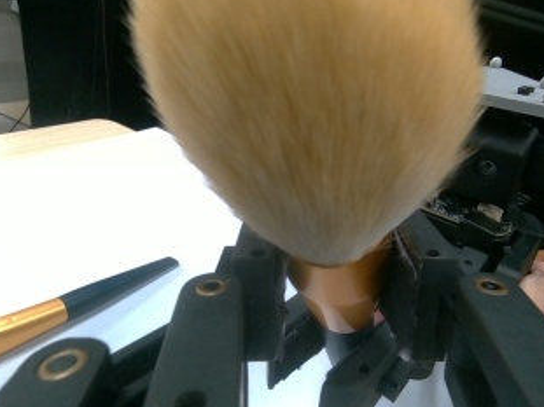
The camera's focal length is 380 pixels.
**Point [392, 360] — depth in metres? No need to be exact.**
0.09 m

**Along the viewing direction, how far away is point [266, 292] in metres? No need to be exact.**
0.08 m

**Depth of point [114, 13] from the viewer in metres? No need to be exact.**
1.16 m

